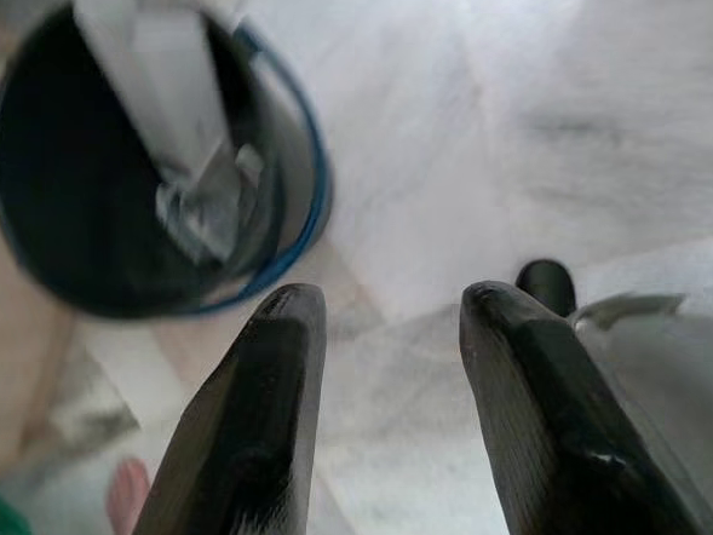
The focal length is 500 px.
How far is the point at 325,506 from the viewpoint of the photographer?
0.691 metres

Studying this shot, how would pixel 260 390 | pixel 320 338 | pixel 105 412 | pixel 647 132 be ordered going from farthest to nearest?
pixel 105 412, pixel 647 132, pixel 320 338, pixel 260 390

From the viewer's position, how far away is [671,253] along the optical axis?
557 millimetres

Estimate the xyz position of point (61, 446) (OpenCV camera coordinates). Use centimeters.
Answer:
(-50.8, 30.7, 83.5)

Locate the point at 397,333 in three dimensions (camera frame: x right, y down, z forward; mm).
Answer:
(53, 85, 641)

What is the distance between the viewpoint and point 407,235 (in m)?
0.626

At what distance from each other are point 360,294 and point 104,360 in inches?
17.78

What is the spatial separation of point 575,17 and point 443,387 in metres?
0.477

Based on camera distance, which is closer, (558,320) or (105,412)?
(558,320)

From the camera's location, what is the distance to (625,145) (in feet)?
1.844

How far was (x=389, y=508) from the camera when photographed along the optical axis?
2.194ft

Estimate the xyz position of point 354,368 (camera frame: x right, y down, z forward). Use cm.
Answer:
(-0.4, 13.6, 66.1)

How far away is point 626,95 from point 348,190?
0.349 metres

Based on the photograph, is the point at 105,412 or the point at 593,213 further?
the point at 105,412

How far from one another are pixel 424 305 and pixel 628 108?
13.16 inches

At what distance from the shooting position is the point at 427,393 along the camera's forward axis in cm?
63.8

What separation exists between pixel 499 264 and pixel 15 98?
0.546m

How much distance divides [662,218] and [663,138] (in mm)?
91

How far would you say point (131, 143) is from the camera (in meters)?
0.598

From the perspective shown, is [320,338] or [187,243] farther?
[187,243]

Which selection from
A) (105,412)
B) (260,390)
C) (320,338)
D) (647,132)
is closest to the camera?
(260,390)

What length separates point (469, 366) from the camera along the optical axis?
0.098 meters

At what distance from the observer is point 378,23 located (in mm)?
617
